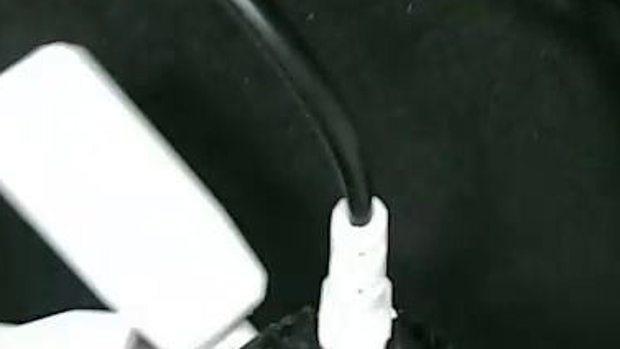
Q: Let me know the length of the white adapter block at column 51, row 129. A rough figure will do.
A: about 0.05 metres
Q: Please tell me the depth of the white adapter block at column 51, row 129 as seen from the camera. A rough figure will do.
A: about 0.11 metres
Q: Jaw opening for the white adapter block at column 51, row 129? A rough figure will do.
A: about 0.02 metres
